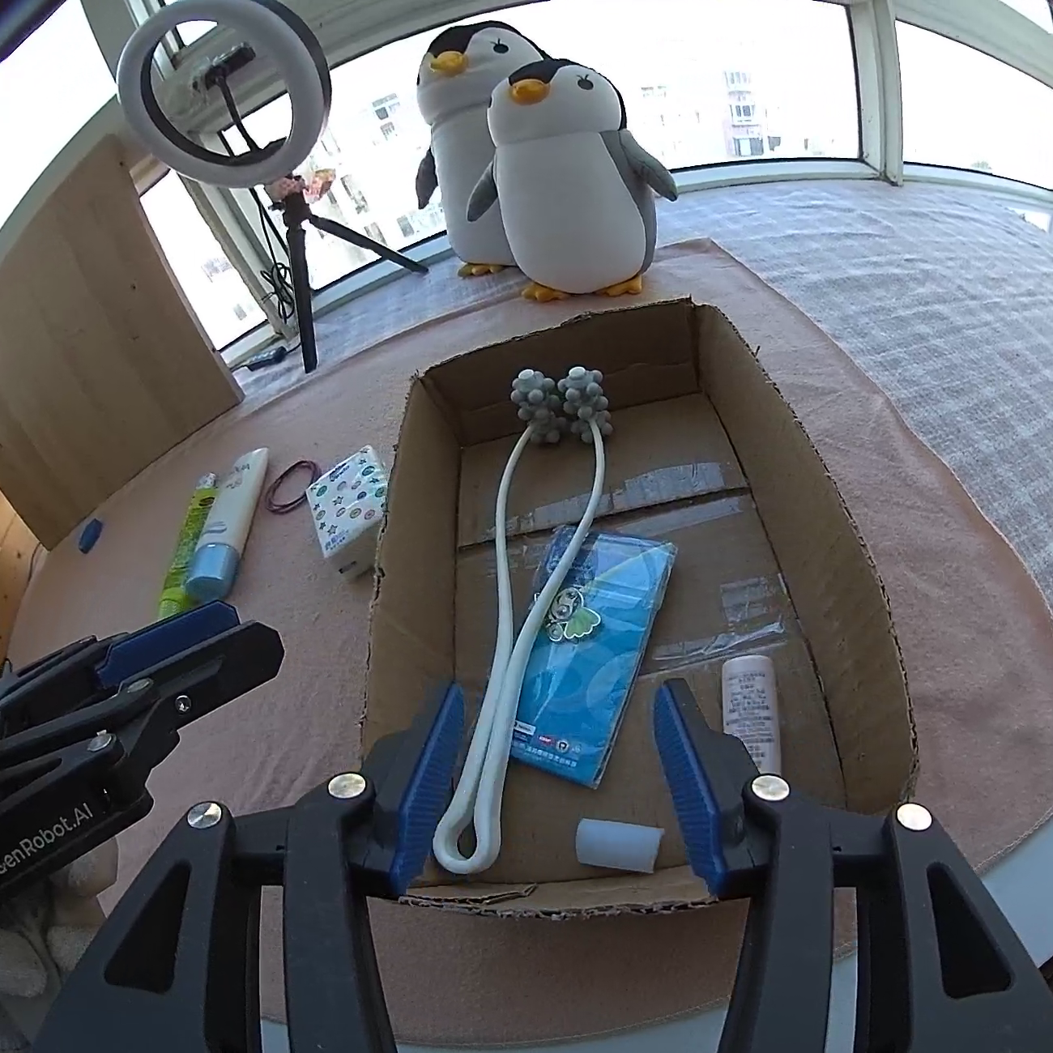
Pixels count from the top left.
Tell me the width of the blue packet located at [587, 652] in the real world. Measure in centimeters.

That'd be about 4.5 centimeters.

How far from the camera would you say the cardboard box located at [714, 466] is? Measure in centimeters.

The cardboard box located at [714, 466] sits about 24.7 centimeters away.

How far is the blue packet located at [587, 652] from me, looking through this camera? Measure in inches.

Around 8.0 inches.

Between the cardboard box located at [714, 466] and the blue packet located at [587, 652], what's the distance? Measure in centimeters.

I'd say 11.9 centimeters.

